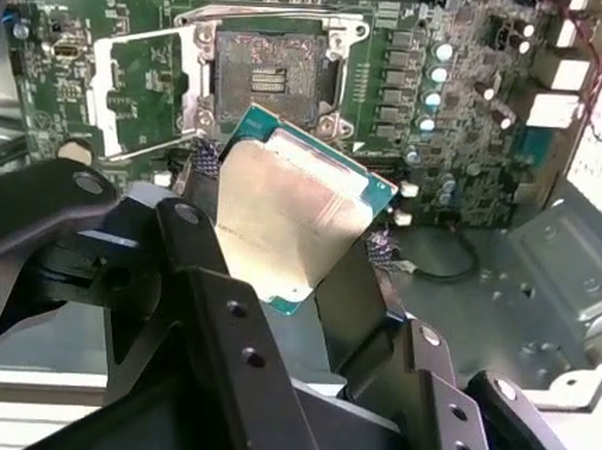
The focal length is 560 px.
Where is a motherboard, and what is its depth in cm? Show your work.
Position in the image: (391, 41)
Endpoints: (17, 76), (532, 76)
Size in the image = 532 − 17 = 515 px
True size ≈ 28.6 cm
Distance = focal length × true size / size in the image = 560 × 28.6 / 515 = 31.1 cm
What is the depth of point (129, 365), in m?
0.098
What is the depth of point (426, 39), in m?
0.294
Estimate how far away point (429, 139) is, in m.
0.327
